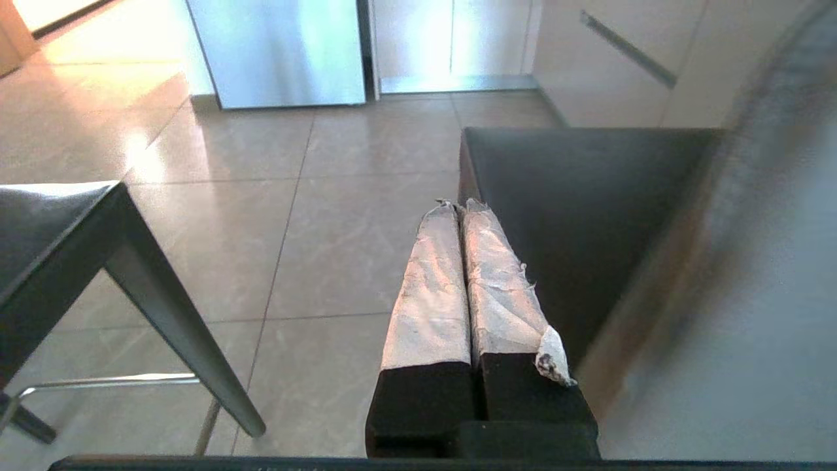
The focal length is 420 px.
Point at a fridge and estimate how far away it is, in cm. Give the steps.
Position in the image: (282, 50)
Opposite edges: (203, 55), (373, 50)
Apparent size = √((373 − 203)² + (55 − 50)²) = 170 px
Physical size ≈ 66.5 cm
Depth = focal length × physical size / apparent size = 420 × 66.5 / 170 = 164.3 cm
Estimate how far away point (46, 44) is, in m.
2.345
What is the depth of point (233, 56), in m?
1.633
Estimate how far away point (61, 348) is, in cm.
89.5
